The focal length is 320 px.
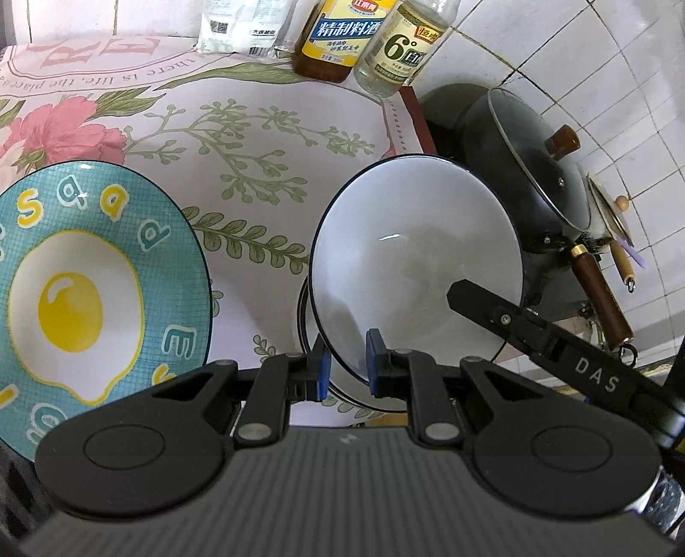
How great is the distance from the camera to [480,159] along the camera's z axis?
36.2 cm

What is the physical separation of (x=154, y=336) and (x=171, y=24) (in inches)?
15.06

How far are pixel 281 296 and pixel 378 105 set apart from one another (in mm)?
296

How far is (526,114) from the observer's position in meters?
0.383

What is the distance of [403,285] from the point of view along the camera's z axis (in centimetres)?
18.1

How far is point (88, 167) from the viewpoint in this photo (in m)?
0.159

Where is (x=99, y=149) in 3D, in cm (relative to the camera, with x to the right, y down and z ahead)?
(-22.1, -10.3, 21.0)

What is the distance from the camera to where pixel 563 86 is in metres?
0.442

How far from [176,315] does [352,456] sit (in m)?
0.163

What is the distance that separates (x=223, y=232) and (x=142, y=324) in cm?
10.1

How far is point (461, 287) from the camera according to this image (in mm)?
165

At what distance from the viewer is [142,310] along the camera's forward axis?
17.4cm

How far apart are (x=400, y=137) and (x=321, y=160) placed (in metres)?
0.134

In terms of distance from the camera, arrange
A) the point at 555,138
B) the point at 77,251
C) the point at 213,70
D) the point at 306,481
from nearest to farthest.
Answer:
the point at 306,481, the point at 77,251, the point at 213,70, the point at 555,138

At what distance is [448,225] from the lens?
174mm

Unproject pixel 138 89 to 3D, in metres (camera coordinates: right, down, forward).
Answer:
(-0.216, -0.182, 0.245)

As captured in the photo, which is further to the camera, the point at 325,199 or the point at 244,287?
the point at 325,199

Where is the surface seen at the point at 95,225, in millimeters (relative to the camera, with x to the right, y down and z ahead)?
(-174, -27, 171)

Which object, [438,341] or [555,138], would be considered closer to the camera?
[438,341]

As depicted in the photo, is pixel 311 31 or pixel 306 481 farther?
pixel 311 31

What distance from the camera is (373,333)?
138mm

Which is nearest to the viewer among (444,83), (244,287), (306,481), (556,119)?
(306,481)

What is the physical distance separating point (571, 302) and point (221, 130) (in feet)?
2.403
